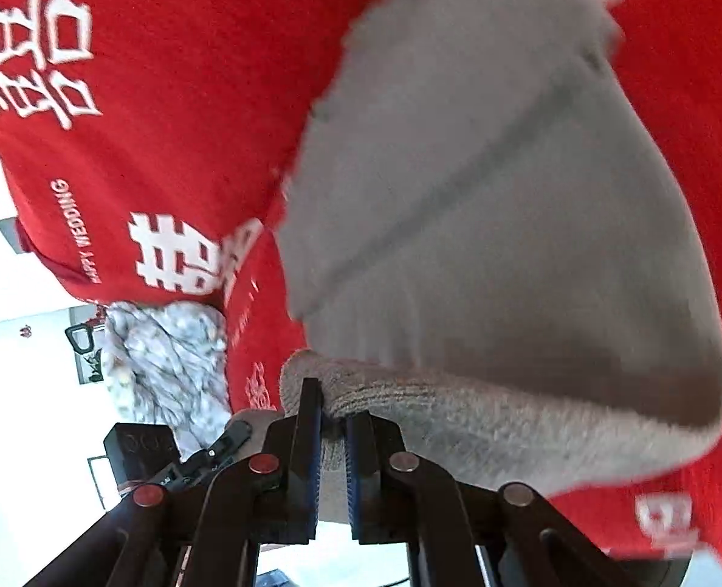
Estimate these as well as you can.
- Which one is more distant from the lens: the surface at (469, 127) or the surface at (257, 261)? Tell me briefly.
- The surface at (257, 261), by depth.
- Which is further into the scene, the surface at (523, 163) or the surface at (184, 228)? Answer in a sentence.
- The surface at (184, 228) lies farther out.
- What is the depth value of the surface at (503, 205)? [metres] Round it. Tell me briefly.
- 0.22 m or so.
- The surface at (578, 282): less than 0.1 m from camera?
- No
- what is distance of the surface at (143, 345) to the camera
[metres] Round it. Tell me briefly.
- Estimated at 0.96 m.
